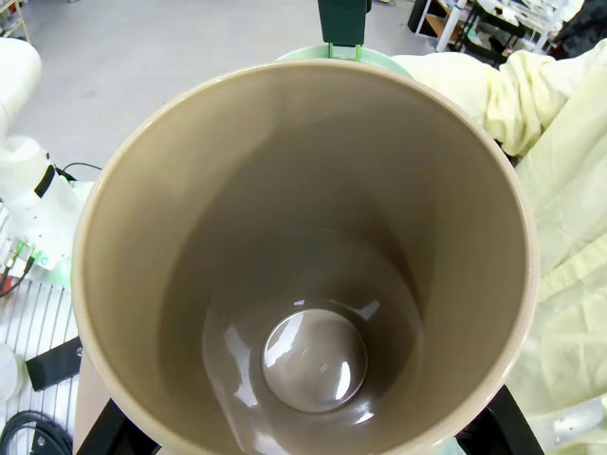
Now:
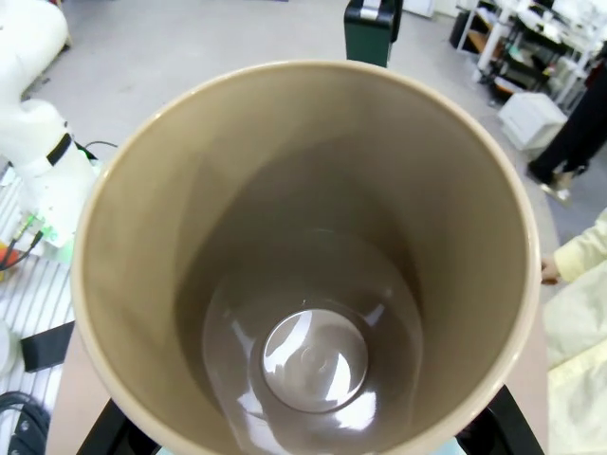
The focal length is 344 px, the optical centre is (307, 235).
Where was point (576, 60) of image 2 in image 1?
[535, 40]
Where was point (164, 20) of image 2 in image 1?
[123, 20]
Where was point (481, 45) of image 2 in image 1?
[439, 28]
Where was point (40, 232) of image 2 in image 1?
[31, 258]
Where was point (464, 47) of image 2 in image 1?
[422, 31]
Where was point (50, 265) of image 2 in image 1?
[44, 288]
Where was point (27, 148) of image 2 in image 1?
[15, 185]
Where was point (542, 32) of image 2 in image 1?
[501, 15]
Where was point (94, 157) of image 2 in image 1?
[73, 179]
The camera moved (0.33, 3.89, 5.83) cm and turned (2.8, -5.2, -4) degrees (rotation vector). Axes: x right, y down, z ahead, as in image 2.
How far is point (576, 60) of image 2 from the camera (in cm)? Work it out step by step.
In image 1: (535, 40)
Lens distortion: too large to triangulate
Depth ≈ 181.8 cm
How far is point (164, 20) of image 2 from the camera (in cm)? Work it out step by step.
In image 1: (123, 20)
Lens distortion: too large to triangulate
Depth ≈ 240.0 cm
